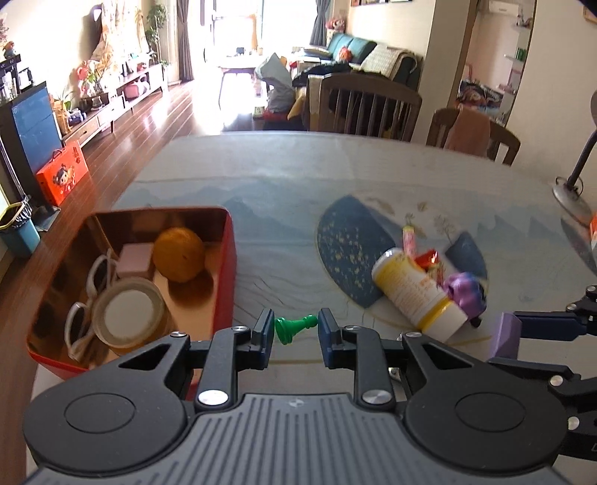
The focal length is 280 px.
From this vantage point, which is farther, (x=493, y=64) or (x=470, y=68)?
(x=470, y=68)

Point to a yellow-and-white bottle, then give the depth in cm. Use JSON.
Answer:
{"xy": [418, 295], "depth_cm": 24.3}

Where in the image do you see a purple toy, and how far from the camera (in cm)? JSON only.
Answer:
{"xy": [466, 293], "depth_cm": 24.2}

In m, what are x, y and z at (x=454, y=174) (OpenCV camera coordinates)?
(0.332, -0.156, 0.501)

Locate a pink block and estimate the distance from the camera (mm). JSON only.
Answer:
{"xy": [135, 258], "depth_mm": 278}

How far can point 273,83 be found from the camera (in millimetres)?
2098

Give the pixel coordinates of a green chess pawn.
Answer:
(294, 327)

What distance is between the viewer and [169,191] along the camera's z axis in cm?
40.0

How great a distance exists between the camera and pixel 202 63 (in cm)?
386.8

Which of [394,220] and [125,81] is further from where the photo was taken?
[125,81]

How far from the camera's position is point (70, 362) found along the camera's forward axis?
0.626 ft

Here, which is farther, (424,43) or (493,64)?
(493,64)

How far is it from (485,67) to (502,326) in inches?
209.47

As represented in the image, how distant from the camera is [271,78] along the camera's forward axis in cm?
205.5

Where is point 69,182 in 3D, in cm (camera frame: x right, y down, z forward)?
(-172.3, -51.0, 157.4)

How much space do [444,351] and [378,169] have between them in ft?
1.479

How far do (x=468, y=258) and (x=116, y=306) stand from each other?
429 mm

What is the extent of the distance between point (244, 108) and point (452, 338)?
10.238ft

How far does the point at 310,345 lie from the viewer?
0.812 feet

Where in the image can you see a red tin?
[227,269]

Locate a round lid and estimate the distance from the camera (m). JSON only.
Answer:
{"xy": [128, 316], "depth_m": 0.219}

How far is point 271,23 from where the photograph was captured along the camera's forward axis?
3.463 metres

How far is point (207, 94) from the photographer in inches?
127.24
